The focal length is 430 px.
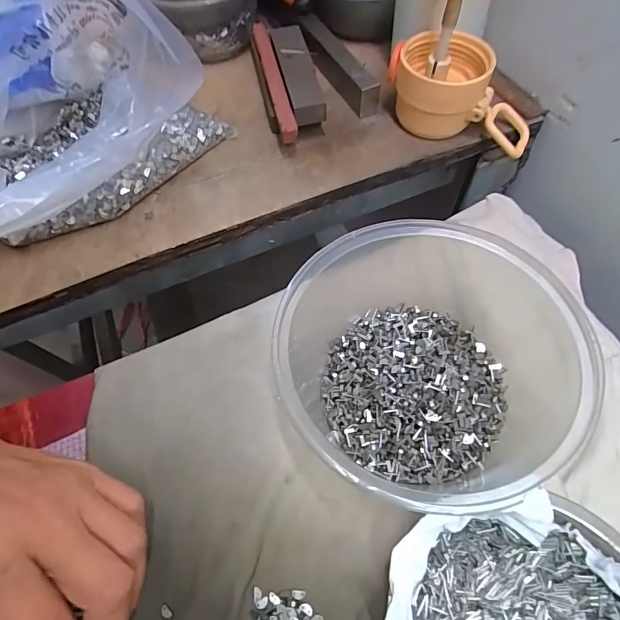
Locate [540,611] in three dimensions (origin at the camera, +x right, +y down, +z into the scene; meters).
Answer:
(0.103, 0.134, 0.191)

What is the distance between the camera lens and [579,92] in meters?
0.303

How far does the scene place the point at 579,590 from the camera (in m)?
0.196

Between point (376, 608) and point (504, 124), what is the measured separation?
0.331m

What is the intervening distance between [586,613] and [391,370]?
0.137m

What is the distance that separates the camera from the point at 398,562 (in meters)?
0.183

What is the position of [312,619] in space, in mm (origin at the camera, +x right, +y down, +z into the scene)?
(1, 143, 198)

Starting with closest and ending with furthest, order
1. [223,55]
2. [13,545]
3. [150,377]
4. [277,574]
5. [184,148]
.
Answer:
1. [13,545]
2. [277,574]
3. [150,377]
4. [184,148]
5. [223,55]

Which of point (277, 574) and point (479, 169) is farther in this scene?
point (479, 169)

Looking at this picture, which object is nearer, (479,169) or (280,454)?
(280,454)

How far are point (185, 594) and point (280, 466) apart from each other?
0.073 metres

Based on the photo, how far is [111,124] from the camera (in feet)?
0.931

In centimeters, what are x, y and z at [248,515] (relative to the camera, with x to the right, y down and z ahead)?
(-3.2, 10.7, 22.3)

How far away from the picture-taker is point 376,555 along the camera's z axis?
21.2 cm

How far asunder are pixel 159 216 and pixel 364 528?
0.781 feet

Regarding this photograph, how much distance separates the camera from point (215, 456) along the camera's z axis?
0.243 m

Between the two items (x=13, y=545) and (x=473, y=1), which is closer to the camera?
(x=13, y=545)

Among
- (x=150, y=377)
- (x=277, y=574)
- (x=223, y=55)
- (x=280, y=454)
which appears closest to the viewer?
(x=277, y=574)

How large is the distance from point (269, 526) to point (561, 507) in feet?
0.469

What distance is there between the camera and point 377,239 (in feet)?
0.757

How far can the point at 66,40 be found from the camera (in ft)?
0.970

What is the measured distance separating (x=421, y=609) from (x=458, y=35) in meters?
0.338

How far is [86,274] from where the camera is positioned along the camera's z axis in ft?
0.915
